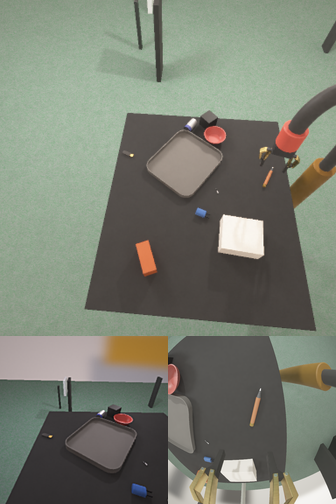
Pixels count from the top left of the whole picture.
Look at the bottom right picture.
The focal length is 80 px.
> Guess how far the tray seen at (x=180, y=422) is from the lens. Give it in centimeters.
Maybe 23.5 cm.
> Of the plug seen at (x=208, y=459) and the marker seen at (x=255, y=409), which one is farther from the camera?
The more distant is the plug.
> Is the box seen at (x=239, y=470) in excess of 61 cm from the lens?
no
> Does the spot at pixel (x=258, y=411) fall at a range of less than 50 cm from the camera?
yes
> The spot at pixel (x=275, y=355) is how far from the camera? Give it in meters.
Somewhere near 0.824 m.
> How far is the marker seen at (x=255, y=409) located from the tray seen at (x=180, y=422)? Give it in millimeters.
Straight line: 287 mm.
